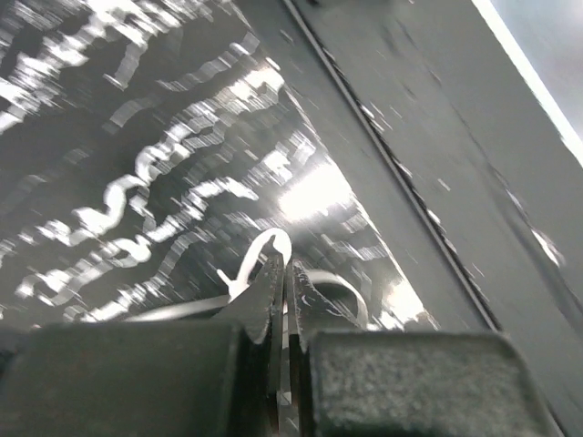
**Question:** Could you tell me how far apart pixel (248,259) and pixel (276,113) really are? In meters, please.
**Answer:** 0.123 m

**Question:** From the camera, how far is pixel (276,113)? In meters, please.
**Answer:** 0.293 m

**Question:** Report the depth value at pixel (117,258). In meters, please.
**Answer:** 0.299 m

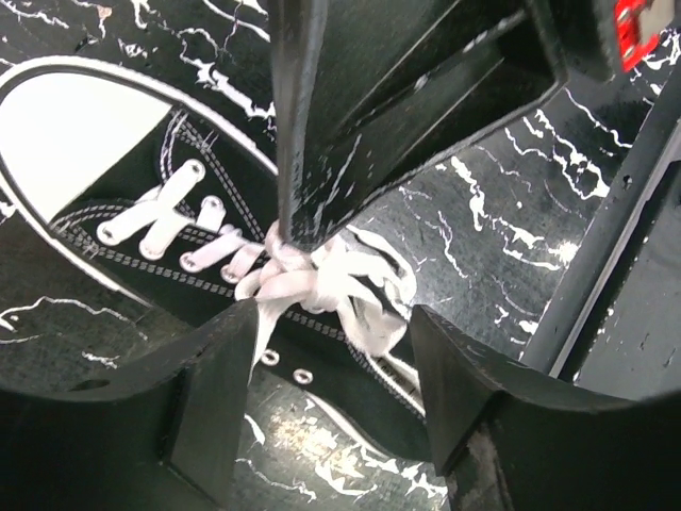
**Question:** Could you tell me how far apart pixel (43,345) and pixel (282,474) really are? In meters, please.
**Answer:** 0.136 m

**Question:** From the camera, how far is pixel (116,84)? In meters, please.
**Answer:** 0.167 m

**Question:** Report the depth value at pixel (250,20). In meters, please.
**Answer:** 0.214 m

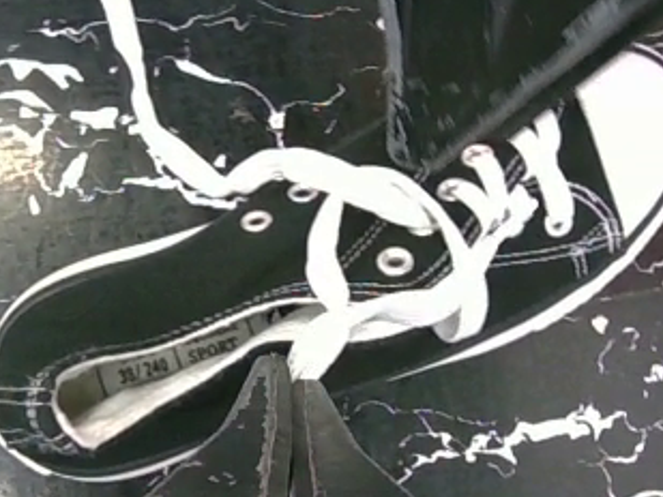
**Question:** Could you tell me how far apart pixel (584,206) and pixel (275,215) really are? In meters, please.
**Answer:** 0.103 m

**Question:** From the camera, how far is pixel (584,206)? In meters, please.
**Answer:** 0.274 m

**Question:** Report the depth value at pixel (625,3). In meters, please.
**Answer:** 0.147 m

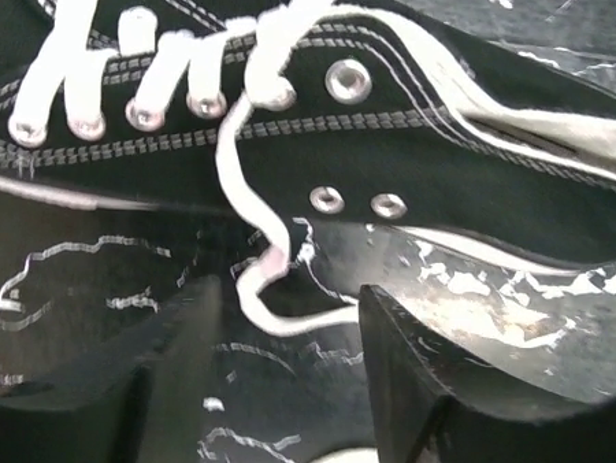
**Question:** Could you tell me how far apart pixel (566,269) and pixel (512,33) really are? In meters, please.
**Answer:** 0.083 m

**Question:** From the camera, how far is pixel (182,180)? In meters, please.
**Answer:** 0.151 m

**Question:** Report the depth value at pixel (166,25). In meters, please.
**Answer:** 0.142 m

